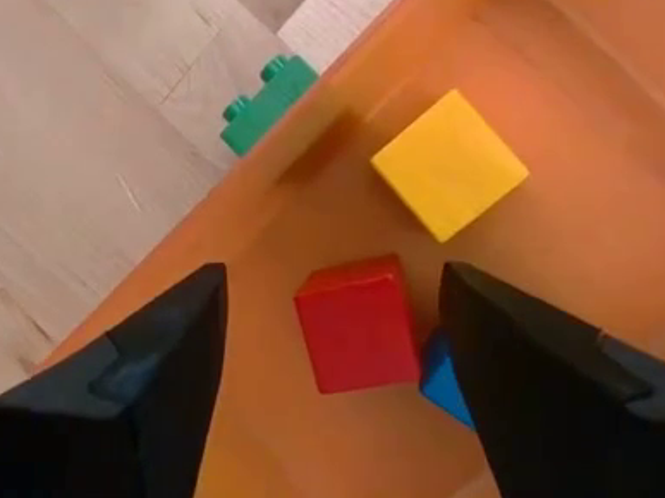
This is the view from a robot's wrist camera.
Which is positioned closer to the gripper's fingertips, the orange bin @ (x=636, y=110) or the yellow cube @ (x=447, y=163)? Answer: yellow cube
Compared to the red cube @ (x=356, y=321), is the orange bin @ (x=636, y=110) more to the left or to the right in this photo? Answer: right
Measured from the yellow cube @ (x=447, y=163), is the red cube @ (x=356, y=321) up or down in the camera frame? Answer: down
